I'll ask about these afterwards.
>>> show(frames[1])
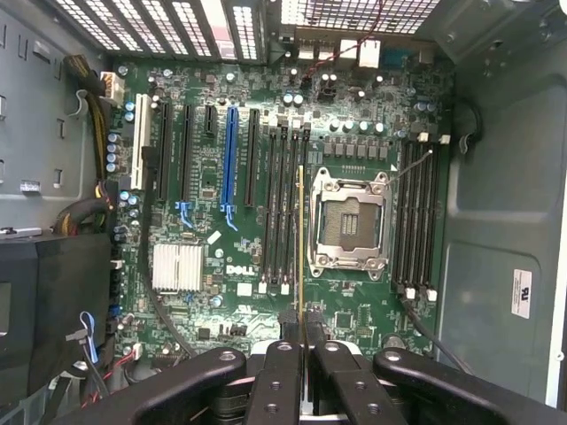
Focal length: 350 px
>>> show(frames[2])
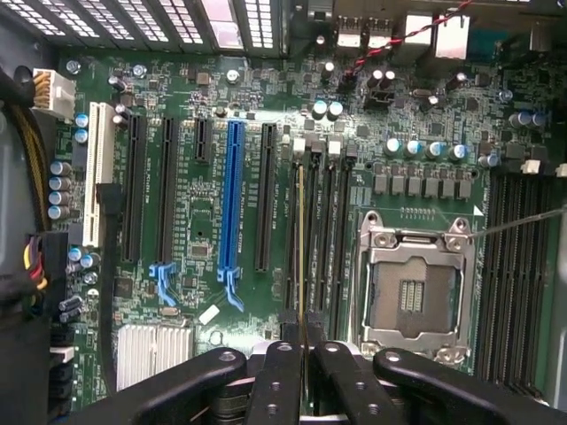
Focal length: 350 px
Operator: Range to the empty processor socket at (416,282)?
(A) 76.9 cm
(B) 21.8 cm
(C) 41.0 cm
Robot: (B)
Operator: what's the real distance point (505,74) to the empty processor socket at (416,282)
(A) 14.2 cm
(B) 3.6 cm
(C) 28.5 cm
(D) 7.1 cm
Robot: (A)
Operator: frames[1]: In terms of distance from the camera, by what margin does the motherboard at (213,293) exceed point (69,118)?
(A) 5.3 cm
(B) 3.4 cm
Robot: (A)
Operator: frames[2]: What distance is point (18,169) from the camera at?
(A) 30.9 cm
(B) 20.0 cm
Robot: (B)
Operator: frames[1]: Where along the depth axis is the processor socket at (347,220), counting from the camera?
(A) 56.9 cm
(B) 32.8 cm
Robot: (B)
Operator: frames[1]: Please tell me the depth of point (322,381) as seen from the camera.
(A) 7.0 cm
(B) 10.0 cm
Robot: (B)
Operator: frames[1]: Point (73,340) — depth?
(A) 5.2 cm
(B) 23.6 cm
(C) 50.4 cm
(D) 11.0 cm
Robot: (B)
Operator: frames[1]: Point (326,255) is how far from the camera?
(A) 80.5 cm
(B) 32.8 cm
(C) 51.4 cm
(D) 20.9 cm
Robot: (B)
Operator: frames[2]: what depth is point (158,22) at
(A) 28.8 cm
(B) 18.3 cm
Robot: (B)
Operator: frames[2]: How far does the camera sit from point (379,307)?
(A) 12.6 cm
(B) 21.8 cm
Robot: (B)
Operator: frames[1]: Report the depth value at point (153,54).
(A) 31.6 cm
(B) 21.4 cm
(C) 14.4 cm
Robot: (A)
